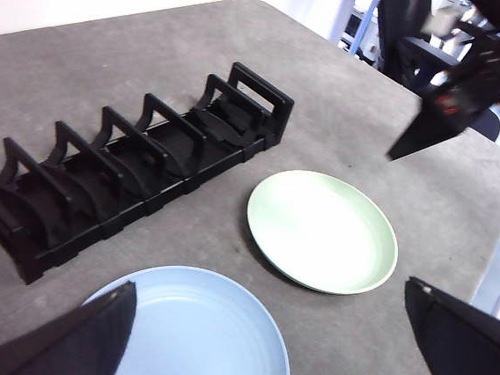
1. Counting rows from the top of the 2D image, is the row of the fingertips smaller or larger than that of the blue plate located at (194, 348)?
smaller
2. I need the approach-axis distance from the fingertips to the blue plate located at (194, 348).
0.194 m
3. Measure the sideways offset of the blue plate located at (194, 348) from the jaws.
left 0.072 m
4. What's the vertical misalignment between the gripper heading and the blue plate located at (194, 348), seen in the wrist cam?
down 0.181 m
